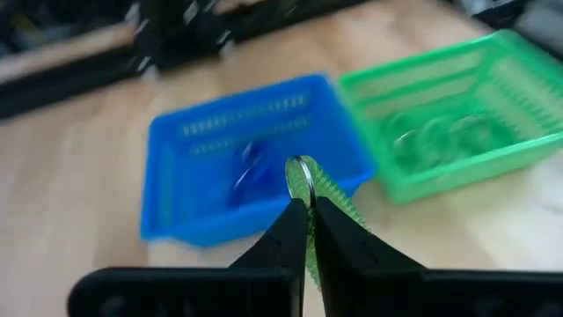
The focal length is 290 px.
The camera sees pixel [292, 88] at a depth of 24.3 centimetres.
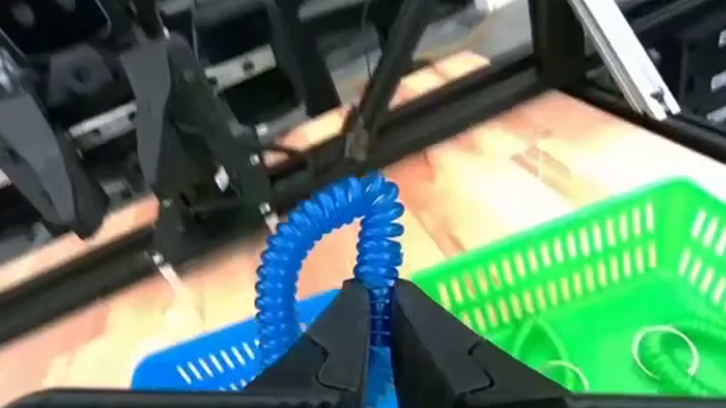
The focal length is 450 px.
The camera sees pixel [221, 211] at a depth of 40.6 centimetres.
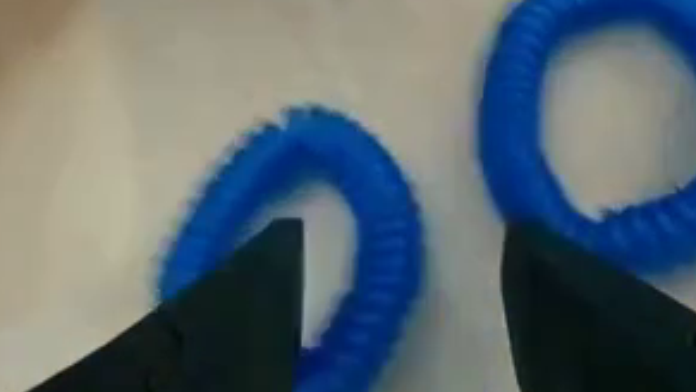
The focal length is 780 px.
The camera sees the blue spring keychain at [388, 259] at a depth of 11.9 centimetres.
